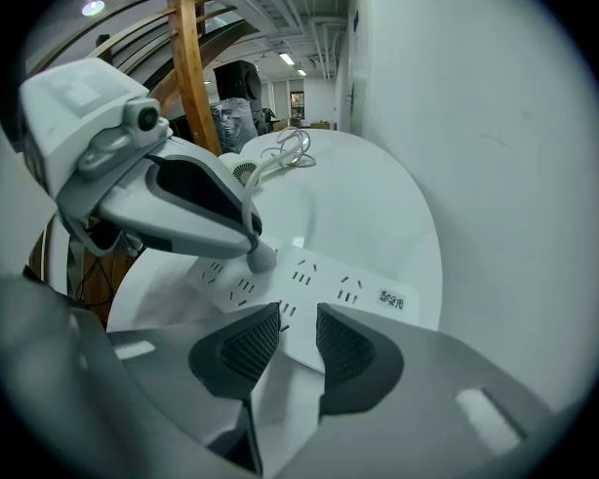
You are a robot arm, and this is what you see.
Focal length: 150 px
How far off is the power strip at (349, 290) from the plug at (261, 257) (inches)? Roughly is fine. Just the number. 3
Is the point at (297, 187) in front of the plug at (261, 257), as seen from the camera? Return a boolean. false
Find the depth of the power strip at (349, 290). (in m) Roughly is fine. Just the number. 0.12
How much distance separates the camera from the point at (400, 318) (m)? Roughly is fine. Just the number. 0.10
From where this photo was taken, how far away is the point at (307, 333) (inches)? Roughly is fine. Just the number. 4
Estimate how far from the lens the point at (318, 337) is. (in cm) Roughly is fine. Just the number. 10
